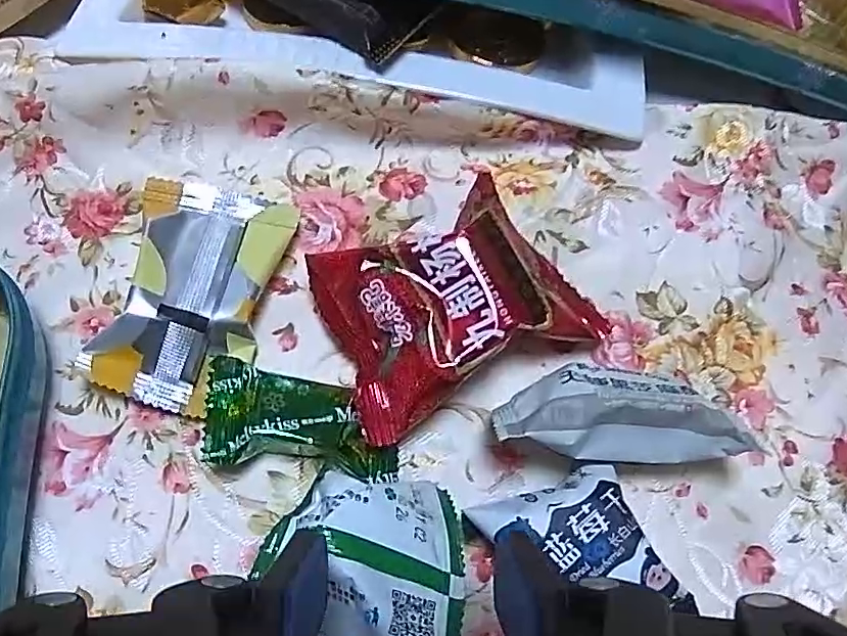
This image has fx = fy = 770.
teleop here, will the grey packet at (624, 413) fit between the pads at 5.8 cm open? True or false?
true

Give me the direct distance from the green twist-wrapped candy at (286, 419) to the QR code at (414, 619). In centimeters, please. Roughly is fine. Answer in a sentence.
In the real scene, the green twist-wrapped candy at (286, 419) and the QR code at (414, 619) are separated by 6 cm, point to point.

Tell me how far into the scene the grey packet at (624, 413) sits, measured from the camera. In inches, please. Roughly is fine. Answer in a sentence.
Relative to the camera, the grey packet at (624, 413) sits at a depth of 8 in.

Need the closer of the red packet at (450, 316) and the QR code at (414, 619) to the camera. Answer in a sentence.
Checking the red packet at (450, 316) against the QR code at (414, 619), the one with less depth is the QR code.

